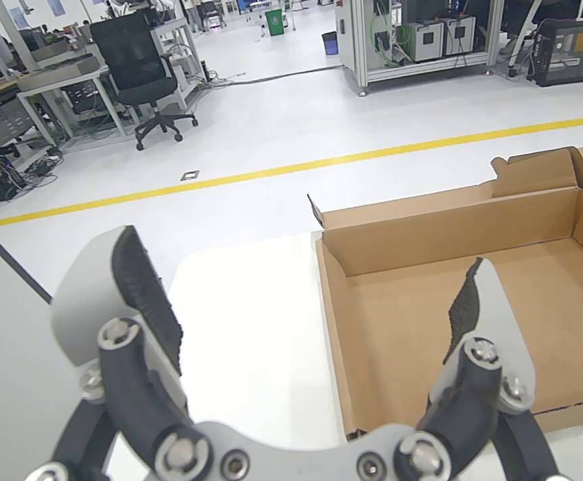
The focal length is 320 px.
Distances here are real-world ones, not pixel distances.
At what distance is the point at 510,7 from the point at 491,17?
0.697 ft

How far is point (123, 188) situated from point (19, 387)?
219.9 cm

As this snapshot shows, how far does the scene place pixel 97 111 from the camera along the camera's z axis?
141.85 inches

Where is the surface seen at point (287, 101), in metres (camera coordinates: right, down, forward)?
(-0.038, -1.353, 3.122)

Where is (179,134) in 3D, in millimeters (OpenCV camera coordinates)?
(-1004, -950, 2910)

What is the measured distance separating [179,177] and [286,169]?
0.81 metres

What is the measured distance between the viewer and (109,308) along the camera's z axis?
0.08m

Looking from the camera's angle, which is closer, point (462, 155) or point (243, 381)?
point (243, 381)

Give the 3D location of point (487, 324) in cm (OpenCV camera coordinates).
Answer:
(5.8, 2.5, 9.2)

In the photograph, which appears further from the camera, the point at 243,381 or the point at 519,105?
the point at 519,105

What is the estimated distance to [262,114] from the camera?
9.772 ft

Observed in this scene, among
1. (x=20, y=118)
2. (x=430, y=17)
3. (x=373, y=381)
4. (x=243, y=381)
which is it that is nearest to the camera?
(x=373, y=381)

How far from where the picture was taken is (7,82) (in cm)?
304.7

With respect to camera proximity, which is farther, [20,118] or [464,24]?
[20,118]

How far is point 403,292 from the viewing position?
1.206 feet

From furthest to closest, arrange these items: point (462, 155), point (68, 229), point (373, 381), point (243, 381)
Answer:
point (68, 229), point (462, 155), point (243, 381), point (373, 381)

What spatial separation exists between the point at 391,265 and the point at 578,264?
212 millimetres

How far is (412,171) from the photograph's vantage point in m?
1.84

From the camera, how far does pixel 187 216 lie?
1.94m

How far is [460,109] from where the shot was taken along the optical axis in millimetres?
2307

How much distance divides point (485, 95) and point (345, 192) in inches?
63.57

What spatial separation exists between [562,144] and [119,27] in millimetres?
3368

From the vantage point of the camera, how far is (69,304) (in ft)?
0.27
